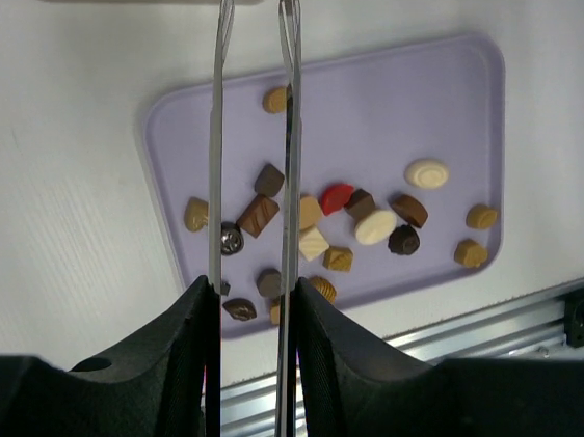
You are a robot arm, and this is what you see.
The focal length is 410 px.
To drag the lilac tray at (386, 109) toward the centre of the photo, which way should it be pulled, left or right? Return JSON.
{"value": "left"}
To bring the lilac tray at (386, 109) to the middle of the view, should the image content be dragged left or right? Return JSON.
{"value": "left"}
